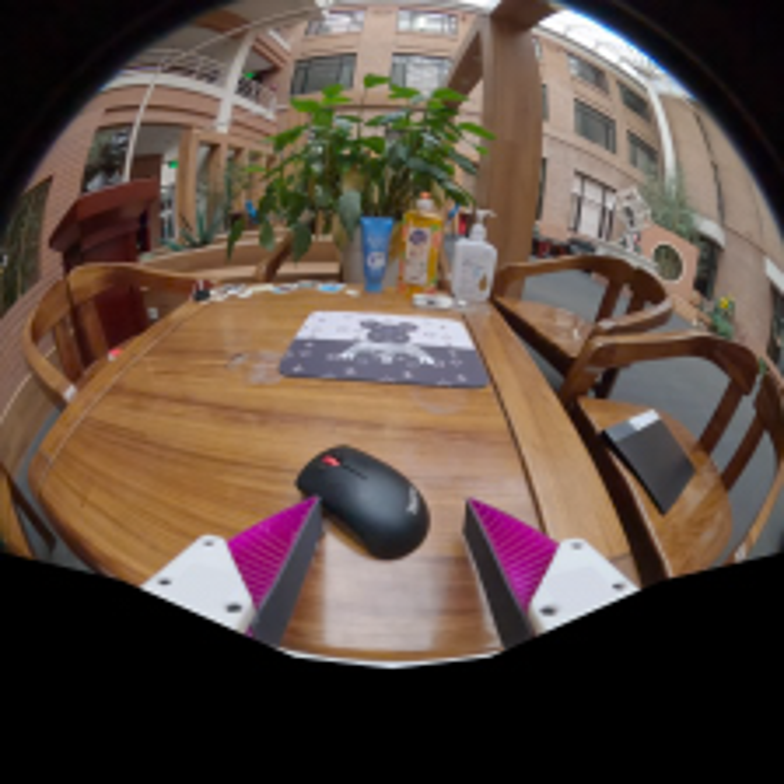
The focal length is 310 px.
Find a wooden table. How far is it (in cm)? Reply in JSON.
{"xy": [176, 439], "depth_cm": 23.8}
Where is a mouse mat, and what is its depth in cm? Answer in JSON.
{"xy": [383, 348], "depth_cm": 40.9}
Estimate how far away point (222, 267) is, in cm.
198.2
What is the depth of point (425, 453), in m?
0.258
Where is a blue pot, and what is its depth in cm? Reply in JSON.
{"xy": [376, 250], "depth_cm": 58.1}
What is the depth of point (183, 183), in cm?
335.5
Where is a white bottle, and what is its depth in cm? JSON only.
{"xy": [470, 264], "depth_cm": 57.5}
